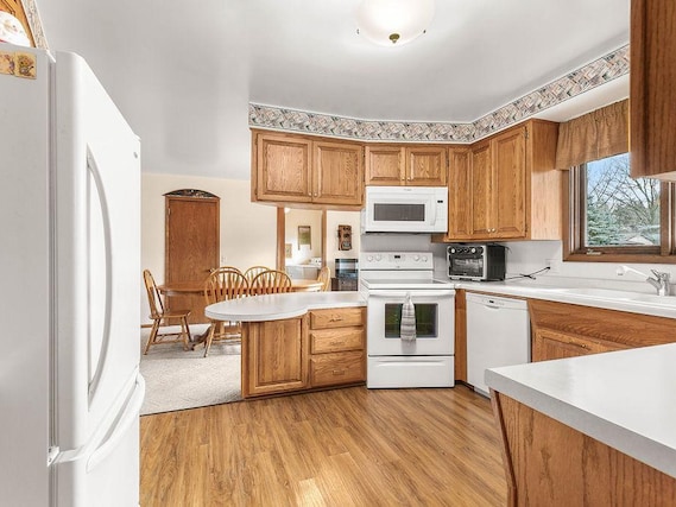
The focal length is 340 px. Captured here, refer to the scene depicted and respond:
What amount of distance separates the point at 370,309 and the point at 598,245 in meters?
1.84

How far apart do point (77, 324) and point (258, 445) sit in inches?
64.2

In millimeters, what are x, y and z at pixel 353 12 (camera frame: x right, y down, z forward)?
(80, -1248, 1781)

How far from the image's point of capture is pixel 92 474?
2.67 feet

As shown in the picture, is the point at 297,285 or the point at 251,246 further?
the point at 251,246

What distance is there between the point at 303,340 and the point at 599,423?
2406 mm

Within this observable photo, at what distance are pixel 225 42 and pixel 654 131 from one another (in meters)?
2.25

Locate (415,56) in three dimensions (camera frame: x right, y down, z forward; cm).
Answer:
(49, -126, 219)

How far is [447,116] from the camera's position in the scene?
3.22 metres

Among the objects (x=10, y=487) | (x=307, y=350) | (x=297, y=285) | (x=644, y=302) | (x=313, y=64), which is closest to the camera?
(x=10, y=487)

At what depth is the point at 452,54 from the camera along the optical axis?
7.13ft

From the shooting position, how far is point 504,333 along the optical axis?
8.32 feet

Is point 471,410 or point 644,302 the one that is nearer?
point 644,302

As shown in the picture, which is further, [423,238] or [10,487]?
[423,238]

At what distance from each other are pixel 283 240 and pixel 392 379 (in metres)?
3.94

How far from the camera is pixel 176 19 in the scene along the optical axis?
187 cm

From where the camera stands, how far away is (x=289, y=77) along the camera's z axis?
2496 millimetres

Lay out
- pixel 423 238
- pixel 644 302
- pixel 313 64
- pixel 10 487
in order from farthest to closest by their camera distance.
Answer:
pixel 423 238, pixel 313 64, pixel 644 302, pixel 10 487

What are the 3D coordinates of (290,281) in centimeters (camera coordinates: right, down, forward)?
(-55, 33, 402)

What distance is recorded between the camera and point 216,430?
7.33ft

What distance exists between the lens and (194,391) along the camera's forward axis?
2891 millimetres

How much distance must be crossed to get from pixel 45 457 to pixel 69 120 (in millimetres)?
710

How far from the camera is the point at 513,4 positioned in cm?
173
